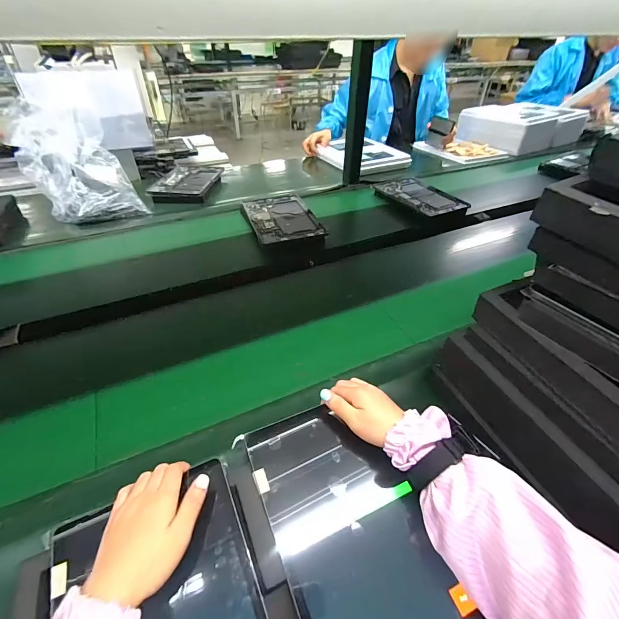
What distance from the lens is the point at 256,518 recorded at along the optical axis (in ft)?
1.142

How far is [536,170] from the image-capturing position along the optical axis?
4.281ft

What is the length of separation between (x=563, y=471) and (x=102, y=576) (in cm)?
43.2

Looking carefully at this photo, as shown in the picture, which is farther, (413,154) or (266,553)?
(413,154)

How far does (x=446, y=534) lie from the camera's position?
0.305 meters

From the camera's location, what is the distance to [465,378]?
446mm

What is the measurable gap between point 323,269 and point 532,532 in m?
0.652

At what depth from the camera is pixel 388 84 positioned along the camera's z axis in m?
1.366

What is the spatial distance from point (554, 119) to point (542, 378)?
1588 millimetres

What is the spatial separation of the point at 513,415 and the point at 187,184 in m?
1.035

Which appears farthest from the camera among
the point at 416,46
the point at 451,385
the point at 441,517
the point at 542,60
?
the point at 542,60

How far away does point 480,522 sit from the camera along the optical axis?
11.77 inches

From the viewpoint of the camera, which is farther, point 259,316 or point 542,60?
point 542,60

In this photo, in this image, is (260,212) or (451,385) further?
(260,212)

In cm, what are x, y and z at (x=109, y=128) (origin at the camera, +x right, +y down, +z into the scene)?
(-61.6, -55.6, 102.6)

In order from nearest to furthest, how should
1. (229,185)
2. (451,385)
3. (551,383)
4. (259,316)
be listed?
(551,383), (451,385), (259,316), (229,185)

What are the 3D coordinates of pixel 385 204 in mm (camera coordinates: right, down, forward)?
(241, -330, 1053)

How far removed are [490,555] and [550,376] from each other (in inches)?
7.32

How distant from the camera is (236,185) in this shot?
3.919 ft

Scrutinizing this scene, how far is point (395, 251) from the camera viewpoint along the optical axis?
1066mm

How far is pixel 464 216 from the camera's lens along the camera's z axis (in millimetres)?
961

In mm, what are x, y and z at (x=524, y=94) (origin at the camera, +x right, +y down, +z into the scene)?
(1238, -1241, 1923)

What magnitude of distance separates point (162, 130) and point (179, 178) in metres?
0.288
